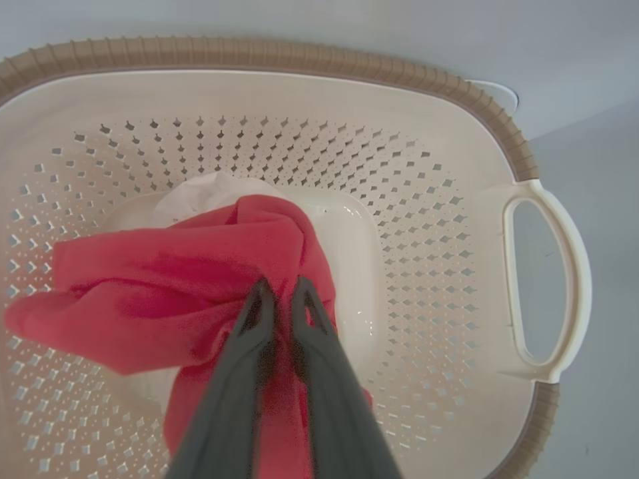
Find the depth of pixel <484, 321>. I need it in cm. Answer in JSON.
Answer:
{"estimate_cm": 17.5}
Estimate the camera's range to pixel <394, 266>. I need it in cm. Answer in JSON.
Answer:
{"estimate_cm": 22.3}
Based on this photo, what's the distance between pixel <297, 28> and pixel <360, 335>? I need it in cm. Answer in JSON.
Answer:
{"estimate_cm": 19.4}
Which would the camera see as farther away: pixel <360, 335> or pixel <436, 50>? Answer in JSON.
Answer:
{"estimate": "pixel <360, 335>"}
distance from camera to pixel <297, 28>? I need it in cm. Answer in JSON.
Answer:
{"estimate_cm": 16.8}
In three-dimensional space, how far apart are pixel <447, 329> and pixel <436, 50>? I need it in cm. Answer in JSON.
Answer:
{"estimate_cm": 16.1}
